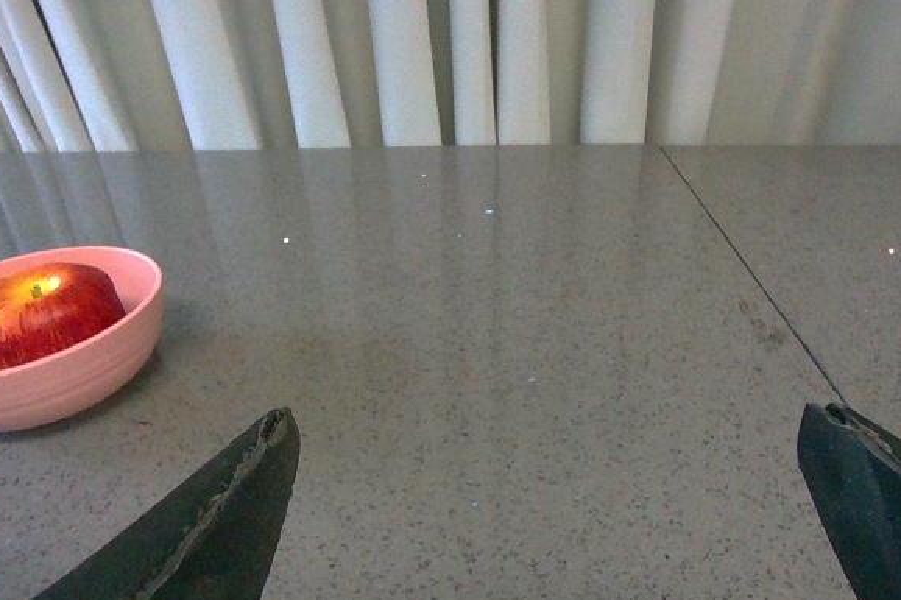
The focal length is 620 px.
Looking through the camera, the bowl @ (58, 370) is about 28.8 cm away.
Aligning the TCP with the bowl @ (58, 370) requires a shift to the left.
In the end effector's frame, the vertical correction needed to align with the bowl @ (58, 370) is 11.1 cm down.
